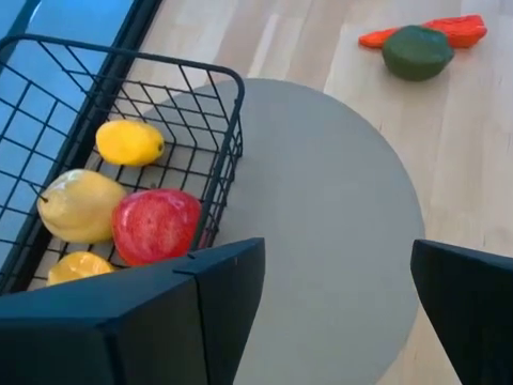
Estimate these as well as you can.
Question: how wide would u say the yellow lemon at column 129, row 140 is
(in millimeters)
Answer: For the yellow lemon at column 129, row 140, the width is 45 millimeters.

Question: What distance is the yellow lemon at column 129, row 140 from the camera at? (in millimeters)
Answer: The distance from the camera to the yellow lemon at column 129, row 140 is 350 millimeters.

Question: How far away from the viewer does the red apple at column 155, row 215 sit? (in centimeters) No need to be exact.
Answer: The estimated depth of the red apple at column 155, row 215 from the camera is 30 centimeters.

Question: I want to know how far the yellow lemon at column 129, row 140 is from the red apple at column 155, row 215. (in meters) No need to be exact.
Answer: The real-world distance between the yellow lemon at column 129, row 140 and the red apple at column 155, row 215 is approximately 0.10 meters.

